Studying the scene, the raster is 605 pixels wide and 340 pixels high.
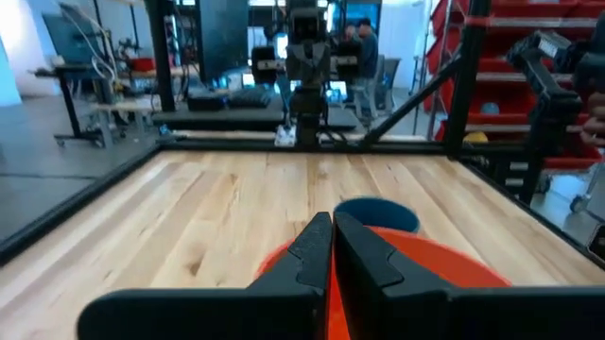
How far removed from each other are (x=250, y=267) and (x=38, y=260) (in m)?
0.260

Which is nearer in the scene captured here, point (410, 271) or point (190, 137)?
point (410, 271)

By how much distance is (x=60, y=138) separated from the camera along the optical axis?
372.6 cm

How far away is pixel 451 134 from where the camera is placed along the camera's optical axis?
2.484ft

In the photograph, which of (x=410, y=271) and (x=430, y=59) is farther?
(x=430, y=59)

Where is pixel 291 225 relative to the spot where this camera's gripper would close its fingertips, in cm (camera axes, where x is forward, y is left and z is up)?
(34.7, 3.0, -5.9)

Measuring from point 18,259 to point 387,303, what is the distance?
1.605ft

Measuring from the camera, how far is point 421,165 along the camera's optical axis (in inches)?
27.48

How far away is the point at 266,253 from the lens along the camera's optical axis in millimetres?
392

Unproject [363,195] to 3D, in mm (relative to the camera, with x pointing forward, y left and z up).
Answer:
(557, -106, -40)

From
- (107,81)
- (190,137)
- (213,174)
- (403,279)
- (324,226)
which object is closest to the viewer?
(403,279)

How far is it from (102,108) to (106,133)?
59.5cm

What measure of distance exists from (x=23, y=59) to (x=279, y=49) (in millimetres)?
6447

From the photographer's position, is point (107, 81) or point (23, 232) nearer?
point (23, 232)

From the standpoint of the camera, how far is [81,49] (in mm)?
3461

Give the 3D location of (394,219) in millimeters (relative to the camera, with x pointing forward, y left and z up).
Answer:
(306, -89, -47)

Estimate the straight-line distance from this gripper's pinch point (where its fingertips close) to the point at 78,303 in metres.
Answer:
0.333

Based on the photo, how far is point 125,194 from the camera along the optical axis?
53.7 cm

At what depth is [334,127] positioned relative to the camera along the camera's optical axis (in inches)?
46.82

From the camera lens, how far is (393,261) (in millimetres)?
68

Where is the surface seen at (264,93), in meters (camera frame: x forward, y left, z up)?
(1.372, 0.184, 0.359)

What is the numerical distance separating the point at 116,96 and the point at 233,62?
2543 millimetres

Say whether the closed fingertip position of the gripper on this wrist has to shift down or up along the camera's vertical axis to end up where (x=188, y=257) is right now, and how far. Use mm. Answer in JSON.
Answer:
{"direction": "down", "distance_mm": 86}

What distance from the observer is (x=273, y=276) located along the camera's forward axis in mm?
61

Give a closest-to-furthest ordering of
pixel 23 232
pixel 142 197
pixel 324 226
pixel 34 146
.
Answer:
1. pixel 324 226
2. pixel 23 232
3. pixel 142 197
4. pixel 34 146

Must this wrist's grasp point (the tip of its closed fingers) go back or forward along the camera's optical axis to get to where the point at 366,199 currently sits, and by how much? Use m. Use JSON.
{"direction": "forward", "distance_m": 0.207}

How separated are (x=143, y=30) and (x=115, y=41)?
489mm
